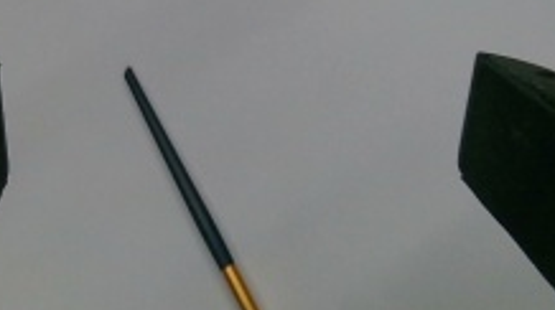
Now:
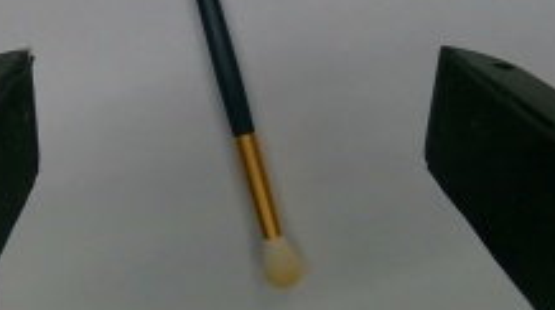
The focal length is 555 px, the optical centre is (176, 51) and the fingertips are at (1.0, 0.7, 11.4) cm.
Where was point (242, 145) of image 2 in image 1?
[227, 275]
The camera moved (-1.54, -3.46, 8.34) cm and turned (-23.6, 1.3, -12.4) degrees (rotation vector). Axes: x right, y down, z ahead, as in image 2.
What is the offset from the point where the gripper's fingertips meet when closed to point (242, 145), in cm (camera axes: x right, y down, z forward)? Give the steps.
Match in image 1: (227, 275)
Lens distortion: small
Without the rotation = (227, 275) rotated by (23.6, -1.3, 12.4) degrees = (189, 41)
Shift in y = 41 - 145 = -104 px
Pixels from centre = 41 - 51 = -10 px
Depth = (focal length * move down - pixels from centre * move ahead) / shift = (555 * (-3.46) - (-10) * 8.34) / (-104) = (-1920.3 - (-83.4)) / (-104) = -1836.9 / (-104) = 17.7 cm
Right of the camera = (x - centre x) * depth / focal length = (242 - 176) * 17.7 / 555 = 2.1 cm
Down from the camera = (y - centre y) * depth / focal length = (145 - 51) * 17.7 / 555 = 3.0 cm
Offset = (right, down, depth) - fingertips = (2.1, 3.0, 17.7) - (1.0, 0.7, 11.4) = (1.1, 2.3, 6.3) cm
Between the fingers? no
